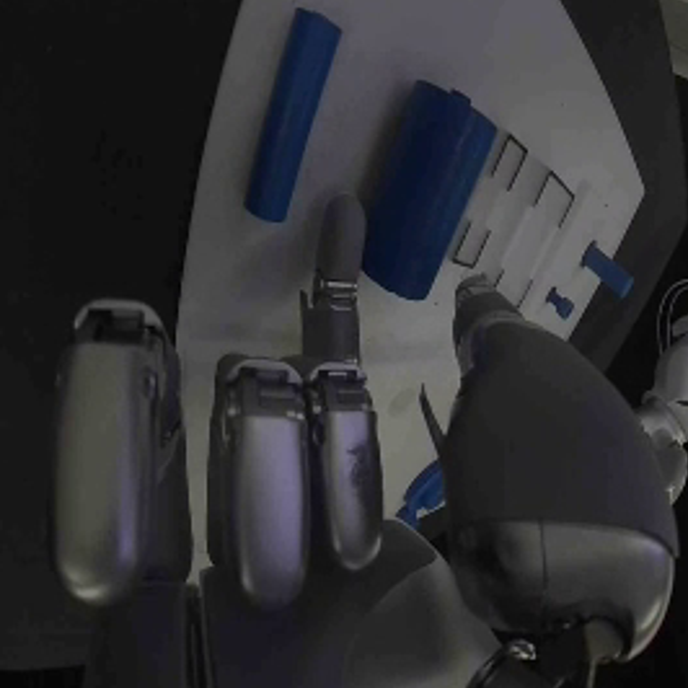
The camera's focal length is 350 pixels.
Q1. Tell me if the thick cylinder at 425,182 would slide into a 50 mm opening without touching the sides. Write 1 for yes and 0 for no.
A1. 1

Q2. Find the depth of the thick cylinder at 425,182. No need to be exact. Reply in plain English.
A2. From the lens, the thick cylinder at 425,182 is about 111 mm away.

